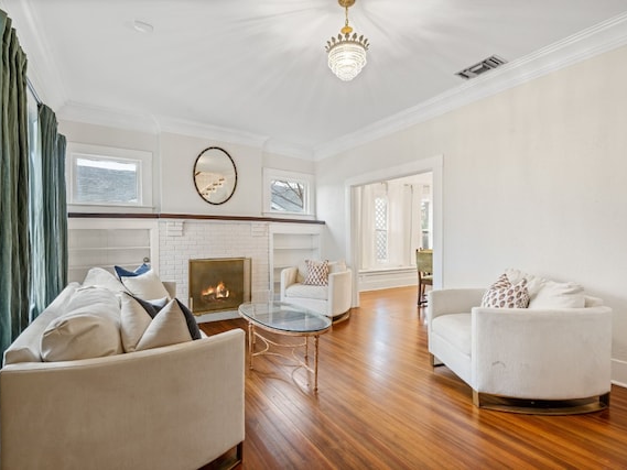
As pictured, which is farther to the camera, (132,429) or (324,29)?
(324,29)

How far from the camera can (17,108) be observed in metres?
1.81

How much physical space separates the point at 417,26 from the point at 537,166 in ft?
5.45

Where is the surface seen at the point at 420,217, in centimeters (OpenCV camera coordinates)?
(254, -42, 771)

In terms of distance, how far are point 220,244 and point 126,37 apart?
2735mm

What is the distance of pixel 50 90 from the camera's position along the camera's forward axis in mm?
3057

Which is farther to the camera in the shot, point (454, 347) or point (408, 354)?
point (408, 354)

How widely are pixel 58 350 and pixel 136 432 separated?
466 mm

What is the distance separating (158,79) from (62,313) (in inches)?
95.6

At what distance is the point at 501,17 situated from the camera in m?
2.32

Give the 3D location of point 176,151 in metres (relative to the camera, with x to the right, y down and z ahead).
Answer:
(-1.92, -1.17, 4.38)

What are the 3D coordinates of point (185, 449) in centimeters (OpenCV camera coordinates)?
(-58, 98, 142)

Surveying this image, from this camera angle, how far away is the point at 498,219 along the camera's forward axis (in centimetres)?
324

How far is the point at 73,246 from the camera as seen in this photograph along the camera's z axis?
372 cm

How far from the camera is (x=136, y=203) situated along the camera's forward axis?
13.8ft

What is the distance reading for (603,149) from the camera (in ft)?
8.50

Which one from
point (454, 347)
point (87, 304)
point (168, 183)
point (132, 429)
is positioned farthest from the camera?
point (168, 183)

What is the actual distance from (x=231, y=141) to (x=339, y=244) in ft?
7.83

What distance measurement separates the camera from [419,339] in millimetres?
3656

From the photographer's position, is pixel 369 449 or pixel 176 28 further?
pixel 176 28

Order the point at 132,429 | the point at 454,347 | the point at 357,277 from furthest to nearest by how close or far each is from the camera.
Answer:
the point at 357,277 → the point at 454,347 → the point at 132,429

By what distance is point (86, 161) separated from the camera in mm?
3896

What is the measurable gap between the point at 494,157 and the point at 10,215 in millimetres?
3844
